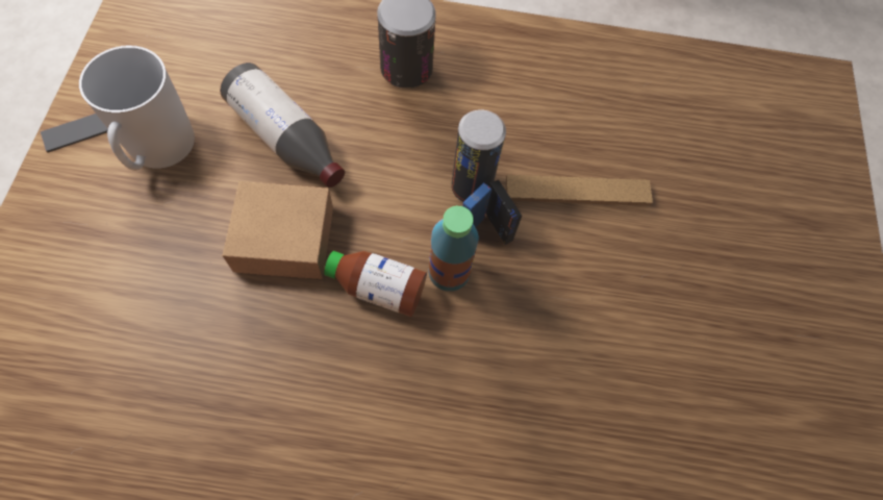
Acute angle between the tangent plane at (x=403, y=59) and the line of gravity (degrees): 0
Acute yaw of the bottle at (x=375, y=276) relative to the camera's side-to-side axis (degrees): 19
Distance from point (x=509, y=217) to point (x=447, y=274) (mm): 101
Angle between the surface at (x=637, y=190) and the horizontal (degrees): 0
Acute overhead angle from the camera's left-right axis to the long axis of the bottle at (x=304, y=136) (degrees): 47
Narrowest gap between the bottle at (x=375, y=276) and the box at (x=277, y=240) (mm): 7
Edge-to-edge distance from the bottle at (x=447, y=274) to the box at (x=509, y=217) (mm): 54
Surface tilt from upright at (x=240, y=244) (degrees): 90
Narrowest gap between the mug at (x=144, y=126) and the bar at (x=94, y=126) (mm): 28
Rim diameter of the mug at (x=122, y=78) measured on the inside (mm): 89
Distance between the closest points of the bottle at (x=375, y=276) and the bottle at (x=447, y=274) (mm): 6
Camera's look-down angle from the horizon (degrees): 66
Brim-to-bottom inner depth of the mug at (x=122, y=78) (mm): 121
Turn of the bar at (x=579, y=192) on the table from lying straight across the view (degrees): 1
